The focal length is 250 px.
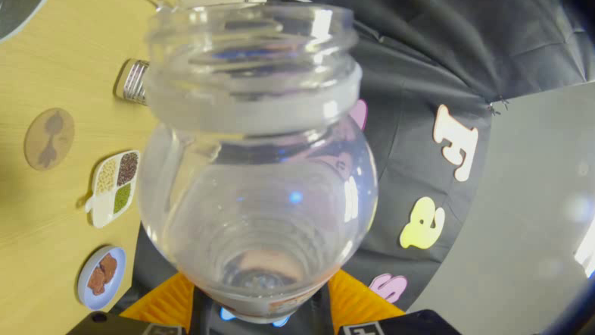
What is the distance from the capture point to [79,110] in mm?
226

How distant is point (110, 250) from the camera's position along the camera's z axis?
0.369 metres

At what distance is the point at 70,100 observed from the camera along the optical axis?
0.658 feet

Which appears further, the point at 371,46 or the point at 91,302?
the point at 371,46

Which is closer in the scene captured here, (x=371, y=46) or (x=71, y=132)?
(x=71, y=132)

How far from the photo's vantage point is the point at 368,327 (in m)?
0.066

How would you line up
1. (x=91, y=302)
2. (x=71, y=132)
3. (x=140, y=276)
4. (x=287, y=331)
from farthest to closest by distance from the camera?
(x=287, y=331), (x=140, y=276), (x=91, y=302), (x=71, y=132)

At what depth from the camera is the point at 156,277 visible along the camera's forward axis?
25.10 inches

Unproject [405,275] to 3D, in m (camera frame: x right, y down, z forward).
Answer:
(0.447, 0.488, 0.844)

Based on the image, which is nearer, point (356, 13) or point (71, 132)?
point (71, 132)

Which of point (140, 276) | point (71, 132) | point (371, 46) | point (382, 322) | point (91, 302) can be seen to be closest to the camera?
point (382, 322)

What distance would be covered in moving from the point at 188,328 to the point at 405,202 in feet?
2.953

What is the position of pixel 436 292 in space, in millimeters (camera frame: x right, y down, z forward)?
(685, 668, 898)

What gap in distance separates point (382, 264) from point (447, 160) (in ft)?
1.763

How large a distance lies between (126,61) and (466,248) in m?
1.410

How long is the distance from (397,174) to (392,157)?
7.3 cm

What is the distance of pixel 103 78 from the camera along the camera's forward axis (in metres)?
0.252

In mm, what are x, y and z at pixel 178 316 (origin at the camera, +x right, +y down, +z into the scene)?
(-44, 67, 72)

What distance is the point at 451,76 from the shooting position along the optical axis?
937mm

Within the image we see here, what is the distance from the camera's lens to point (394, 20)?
78.2cm

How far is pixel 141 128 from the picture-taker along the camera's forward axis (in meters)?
0.426

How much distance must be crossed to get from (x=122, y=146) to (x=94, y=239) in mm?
213

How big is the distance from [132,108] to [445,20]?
112.4 cm
